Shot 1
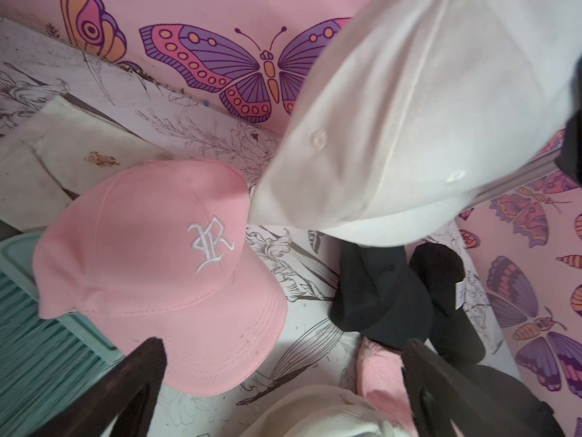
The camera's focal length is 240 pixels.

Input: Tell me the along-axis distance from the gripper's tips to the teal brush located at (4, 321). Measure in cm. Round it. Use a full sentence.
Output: Along the gripper's pointing direction, the teal brush located at (4, 321) lies ahead of the fingertips by 6 centimeters.
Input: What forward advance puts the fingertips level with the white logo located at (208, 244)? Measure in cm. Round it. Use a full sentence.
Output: In the gripper's forward direction, the gap from the tips to the white logo located at (208, 244) measures 12 centimeters.
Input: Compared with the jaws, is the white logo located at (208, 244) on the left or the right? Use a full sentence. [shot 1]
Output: Compared with the jaws, the white logo located at (208, 244) is off to the left.
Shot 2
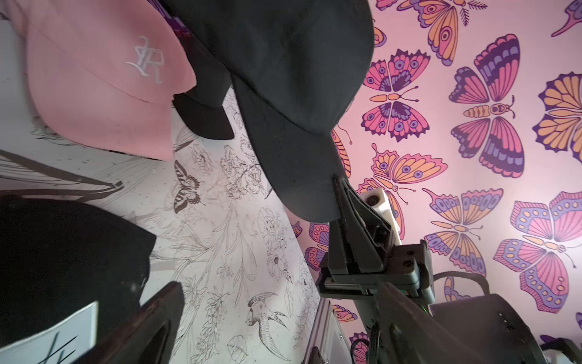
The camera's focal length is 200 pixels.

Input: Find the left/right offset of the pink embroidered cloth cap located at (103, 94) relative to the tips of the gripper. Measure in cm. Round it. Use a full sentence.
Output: Seen from the wrist camera, the pink embroidered cloth cap located at (103, 94) is offset from the fingertips by 21 centimeters to the left.
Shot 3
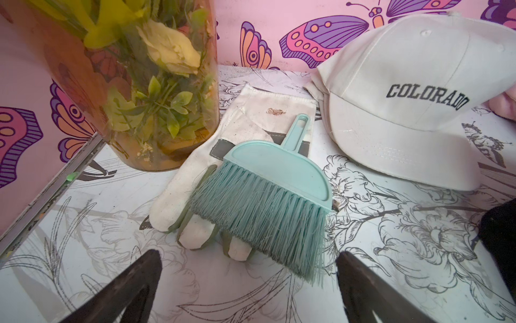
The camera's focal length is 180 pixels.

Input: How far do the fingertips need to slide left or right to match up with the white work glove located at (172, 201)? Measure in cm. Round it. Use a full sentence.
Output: Measured left/right from the fingertips, the white work glove located at (172, 201) sits 8 centimeters to the left.
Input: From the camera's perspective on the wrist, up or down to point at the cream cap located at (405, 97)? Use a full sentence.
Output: For the jaws to point directly at the cream cap located at (405, 97), the camera frame direction is up.
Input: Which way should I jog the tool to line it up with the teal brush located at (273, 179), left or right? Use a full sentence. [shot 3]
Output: The lateral correction needed for the teal brush located at (273, 179) is to the right.
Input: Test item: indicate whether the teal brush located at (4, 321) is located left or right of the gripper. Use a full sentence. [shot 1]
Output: With respect to the fingers, the teal brush located at (4, 321) is located on the left.
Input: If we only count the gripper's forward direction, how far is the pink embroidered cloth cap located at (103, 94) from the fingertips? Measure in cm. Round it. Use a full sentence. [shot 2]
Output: The gripper's remaining advance to be level with the pink embroidered cloth cap located at (103, 94) is 19 centimeters.
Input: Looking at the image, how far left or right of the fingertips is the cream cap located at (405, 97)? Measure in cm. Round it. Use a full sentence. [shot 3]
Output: The left-right offset of the cream cap located at (405, 97) with respect to the end effector is 18 centimeters to the right.
